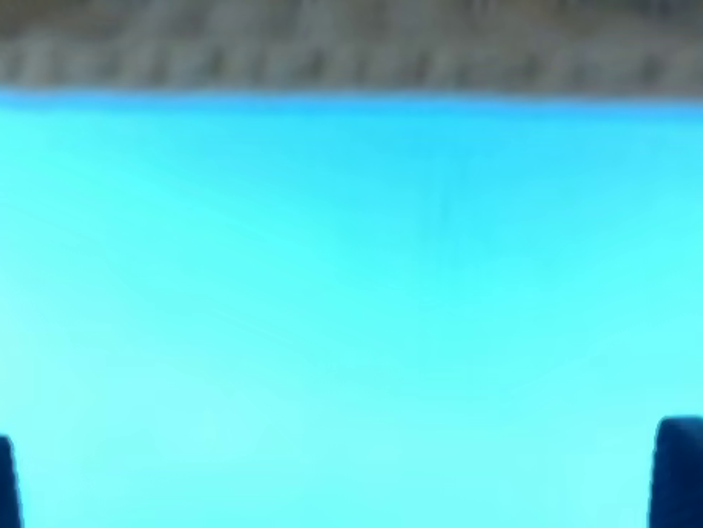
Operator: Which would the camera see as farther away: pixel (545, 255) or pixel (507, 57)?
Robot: pixel (545, 255)
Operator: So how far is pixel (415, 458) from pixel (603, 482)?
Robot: 0.056 m
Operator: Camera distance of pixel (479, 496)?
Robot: 0.285 m
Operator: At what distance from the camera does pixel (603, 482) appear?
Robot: 0.284 m
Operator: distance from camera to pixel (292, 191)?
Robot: 0.281 m
